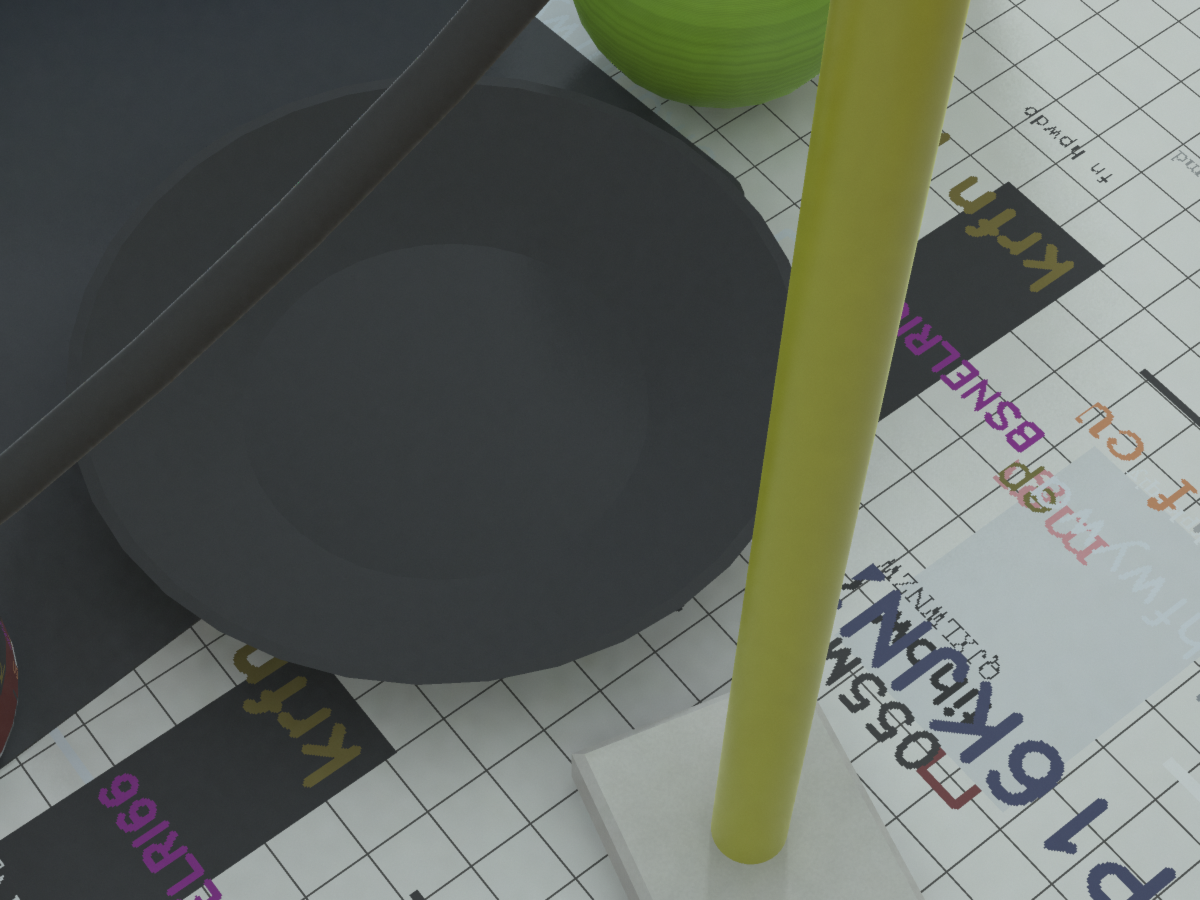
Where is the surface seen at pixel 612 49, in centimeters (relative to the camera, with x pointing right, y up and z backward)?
(0.3, 9.8, -54.1)

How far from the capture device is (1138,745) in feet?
1.555

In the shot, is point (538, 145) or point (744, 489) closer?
point (744, 489)

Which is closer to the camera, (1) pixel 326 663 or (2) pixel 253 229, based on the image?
(2) pixel 253 229

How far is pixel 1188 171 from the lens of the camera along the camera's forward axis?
1.844 feet

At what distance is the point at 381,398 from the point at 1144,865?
7.85 inches

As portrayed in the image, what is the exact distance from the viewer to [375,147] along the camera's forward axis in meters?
0.229

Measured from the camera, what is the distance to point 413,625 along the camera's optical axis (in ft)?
1.547

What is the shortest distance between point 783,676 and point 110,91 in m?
0.284

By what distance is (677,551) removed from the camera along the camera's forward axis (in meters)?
0.477

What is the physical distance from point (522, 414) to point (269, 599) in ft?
0.257

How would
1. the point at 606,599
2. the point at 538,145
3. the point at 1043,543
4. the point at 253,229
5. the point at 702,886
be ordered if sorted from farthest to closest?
the point at 538,145 → the point at 1043,543 → the point at 606,599 → the point at 702,886 → the point at 253,229

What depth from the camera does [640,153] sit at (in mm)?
533

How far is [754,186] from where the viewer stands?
557 millimetres

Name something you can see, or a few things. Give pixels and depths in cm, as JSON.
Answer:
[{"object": "plate", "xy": [448, 390], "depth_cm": 51.6}]

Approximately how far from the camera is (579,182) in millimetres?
537

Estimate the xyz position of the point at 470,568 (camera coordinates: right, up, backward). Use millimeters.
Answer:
(-29, -26, -490)

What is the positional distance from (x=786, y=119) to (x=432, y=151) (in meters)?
0.095
